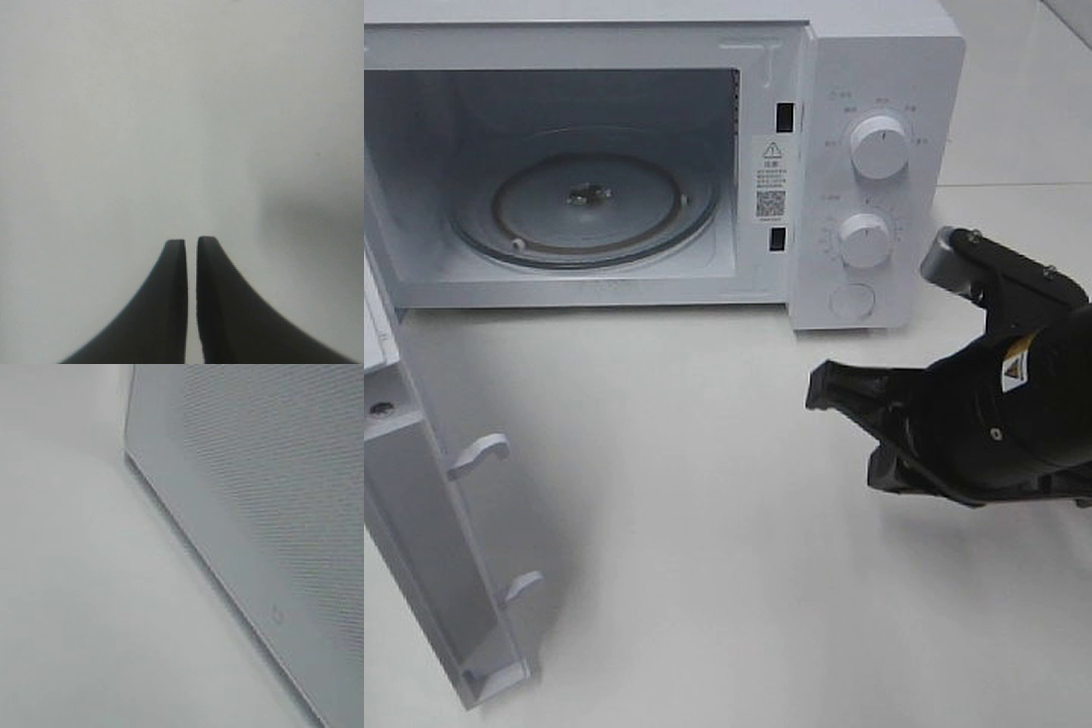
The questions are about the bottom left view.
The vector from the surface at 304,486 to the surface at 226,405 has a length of 6.5 cm.
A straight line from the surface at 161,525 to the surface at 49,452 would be 9.1 cm long.
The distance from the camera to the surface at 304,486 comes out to 37.6 cm.
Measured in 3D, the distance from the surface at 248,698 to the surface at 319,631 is 5.5 cm.
